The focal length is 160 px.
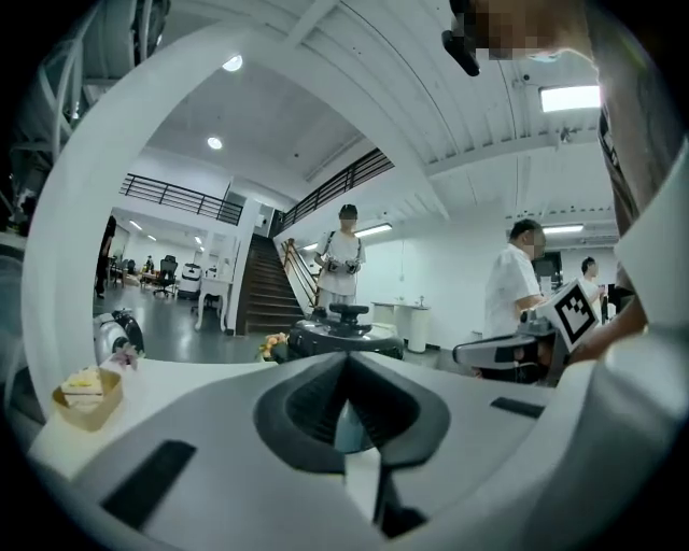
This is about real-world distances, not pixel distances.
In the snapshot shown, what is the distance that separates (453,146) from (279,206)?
6992mm

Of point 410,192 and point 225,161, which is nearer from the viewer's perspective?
point 410,192

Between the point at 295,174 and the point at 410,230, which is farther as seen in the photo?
the point at 295,174

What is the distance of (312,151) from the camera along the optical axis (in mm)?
5023

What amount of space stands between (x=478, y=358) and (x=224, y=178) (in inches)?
307.45

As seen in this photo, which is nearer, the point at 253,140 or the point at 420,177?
the point at 420,177

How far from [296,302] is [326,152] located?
5307mm

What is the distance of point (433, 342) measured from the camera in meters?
2.501

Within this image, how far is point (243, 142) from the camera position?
4274mm

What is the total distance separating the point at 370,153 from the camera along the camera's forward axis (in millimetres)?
2857

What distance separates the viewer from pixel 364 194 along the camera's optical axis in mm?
2745

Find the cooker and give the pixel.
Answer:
(342, 336)

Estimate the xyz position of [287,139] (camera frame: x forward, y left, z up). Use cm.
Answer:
(446.9, 194.8, 461.5)

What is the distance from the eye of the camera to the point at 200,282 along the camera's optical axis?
395.2cm

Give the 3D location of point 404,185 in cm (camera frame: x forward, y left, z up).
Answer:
(224.6, -91.8, 135.7)

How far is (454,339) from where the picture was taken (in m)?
2.258

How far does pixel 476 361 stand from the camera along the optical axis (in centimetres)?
13.6

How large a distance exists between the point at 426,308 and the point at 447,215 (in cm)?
169.0
